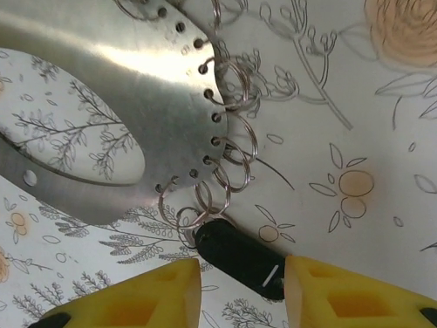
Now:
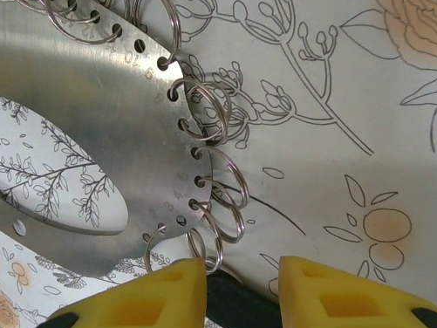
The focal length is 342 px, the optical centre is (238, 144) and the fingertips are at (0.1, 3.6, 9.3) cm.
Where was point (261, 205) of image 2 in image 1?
[261, 164]
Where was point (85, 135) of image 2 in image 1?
[117, 97]
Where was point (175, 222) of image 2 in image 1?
[188, 175]
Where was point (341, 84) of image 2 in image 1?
[335, 74]
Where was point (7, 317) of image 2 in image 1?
out of view
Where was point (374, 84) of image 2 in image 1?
[358, 77]
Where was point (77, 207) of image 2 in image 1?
[92, 161]
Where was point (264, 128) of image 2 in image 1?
[272, 103]
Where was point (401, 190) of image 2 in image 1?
[369, 157]
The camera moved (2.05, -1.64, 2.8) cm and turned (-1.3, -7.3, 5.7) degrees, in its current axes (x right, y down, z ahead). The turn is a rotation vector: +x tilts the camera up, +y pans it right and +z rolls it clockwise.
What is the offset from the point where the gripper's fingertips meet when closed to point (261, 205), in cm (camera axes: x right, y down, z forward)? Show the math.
Match in image 1: (261, 164)
Lens distortion: small
Corrected for the turn = (261, 164) rotated by (1.3, 7.3, -5.7) degrees = (307, 152)
Disparity in y = 152 − 205 = -53 px
Pixels from centre = 152 − 144 = 8 px
Depth = (focal length × move down − pixels from centre × move ahead) / disparity = (342 × (-1.64) − 8 × 2.8) / (-53) = (-560.88 − 22.4) / (-53) = -583.28 / (-53) = 11.0 cm
Right of the camera = (x − centre x) × depth / focal length = (261 − 238) × 11.0 / 342 = 0.7 cm
Down from the camera = (y − centre y) × depth / focal length = (205 − 144) × 11.0 / 342 = 2.0 cm
Offset = (right, down, depth) − fingertips = (0.7, 2.0, 11.0) − (0.1, 3.6, 9.3) = (0.6, -1.6, 1.7) cm
If I closed now, would that point be between the fingertips? no
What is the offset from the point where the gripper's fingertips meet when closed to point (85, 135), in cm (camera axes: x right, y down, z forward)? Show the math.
Match in image 1: (117, 97)
Lens distortion: small
Corrected for the turn = (117, 97) rotated by (1.3, 7.3, -5.7) degrees = (160, 101)
Disparity in x = 160 − 85 = 75 px
Pixels from centre = 160 − 238 = -78 px
Depth = (focal length × move right − pixels from centre × move ahead) / disparity = (342 × 2.05 − (-78) × 2.8) / 75 = (701.1 − (-218.4)) / 75 = 919.5 / 75 = 12.3 cm
Right of the camera = (x − centre x) × depth / focal length = (85 − 238) × 12.3 / 342 = -5.5 cm
Down from the camera = (y − centre y) × depth / focal length = (135 − 144) × 12.3 / 342 = -0.3 cm
Offset = (right, down, depth) − fingertips = (-5.5, -0.3, 12.3) − (0.1, 3.6, 9.3) = (-5.6, -3.9, 3.0) cm
If I closed now, would that point be between the fingertips? no
